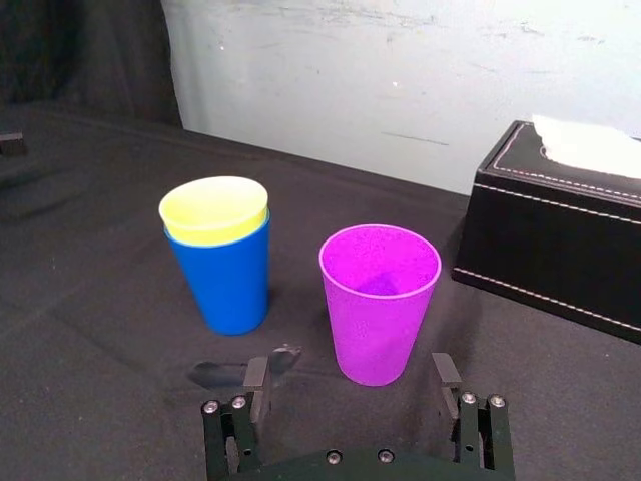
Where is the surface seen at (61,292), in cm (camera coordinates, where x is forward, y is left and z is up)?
(30.8, 20.7, -3.6)

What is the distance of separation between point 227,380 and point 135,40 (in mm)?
825

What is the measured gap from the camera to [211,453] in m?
0.14

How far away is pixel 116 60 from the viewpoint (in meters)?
0.82

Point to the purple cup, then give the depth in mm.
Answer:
[381,302], 184 mm

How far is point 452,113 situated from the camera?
0.64 m

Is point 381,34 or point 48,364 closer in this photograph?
point 48,364

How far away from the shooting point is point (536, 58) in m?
0.55

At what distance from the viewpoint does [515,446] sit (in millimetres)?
208

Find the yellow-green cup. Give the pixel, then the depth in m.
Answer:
[212,209], 0.259 m

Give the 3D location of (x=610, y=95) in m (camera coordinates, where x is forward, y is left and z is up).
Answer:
(0.524, -0.384, 0.203)

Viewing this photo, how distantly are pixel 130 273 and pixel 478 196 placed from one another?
0.28 meters

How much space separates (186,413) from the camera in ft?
0.73

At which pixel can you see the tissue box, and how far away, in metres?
[551,242], 0.259 metres

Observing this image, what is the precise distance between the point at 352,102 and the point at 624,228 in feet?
1.89

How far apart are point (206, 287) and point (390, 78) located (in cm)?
56.4

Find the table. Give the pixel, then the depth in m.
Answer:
(91,332), 0.274 m

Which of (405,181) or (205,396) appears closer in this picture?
(205,396)

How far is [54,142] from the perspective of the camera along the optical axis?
22.69 inches

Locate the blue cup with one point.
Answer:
(225, 282)

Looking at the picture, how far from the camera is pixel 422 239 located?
22.0cm

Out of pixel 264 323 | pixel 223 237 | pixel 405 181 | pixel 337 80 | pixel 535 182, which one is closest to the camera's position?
pixel 223 237
